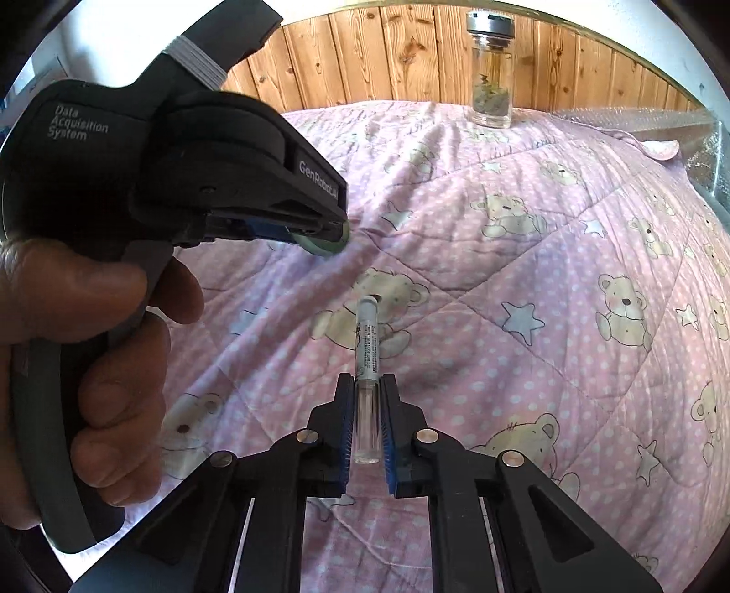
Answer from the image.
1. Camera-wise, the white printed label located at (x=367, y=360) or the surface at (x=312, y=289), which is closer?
The white printed label located at (x=367, y=360)
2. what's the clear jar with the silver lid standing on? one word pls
Quilt
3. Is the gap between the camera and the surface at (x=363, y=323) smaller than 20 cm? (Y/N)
Y
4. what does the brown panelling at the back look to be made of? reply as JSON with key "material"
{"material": "wood"}
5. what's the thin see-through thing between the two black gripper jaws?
It's a small clear tube with a printed label on it.
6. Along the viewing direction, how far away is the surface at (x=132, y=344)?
6.1 cm
